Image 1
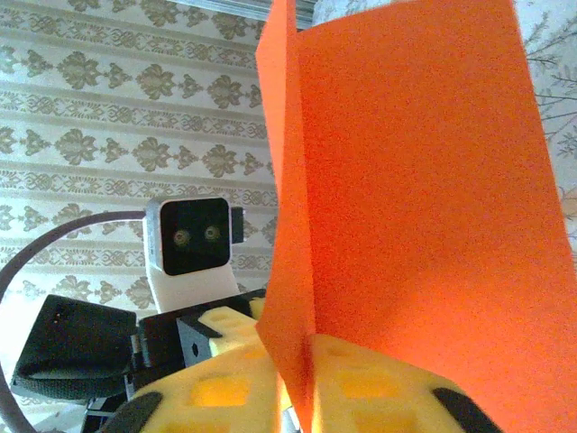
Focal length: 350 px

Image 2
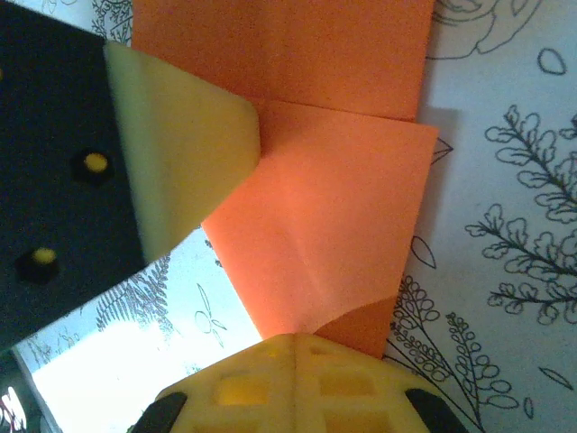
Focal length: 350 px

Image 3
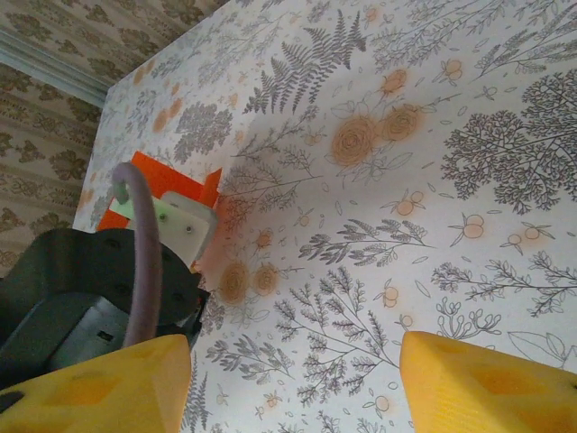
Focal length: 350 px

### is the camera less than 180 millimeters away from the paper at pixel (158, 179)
No.

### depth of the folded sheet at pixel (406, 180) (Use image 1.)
By my estimate, the folded sheet at pixel (406, 180) is 128 millimeters from the camera.

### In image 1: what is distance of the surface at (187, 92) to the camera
The distance from the camera to the surface at (187, 92) is 704 millimeters.

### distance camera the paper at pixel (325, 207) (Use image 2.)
The depth of the paper at pixel (325, 207) is 78 millimeters.

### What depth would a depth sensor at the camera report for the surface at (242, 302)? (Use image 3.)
The camera's distance to the surface at (242, 302) comes out to 328 millimeters.

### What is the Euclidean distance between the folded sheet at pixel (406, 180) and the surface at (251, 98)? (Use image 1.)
The distance from the folded sheet at pixel (406, 180) to the surface at (251, 98) is 661 millimeters.

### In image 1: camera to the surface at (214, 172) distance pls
Along the camera's viewing axis, the surface at (214, 172) is 730 millimeters out.

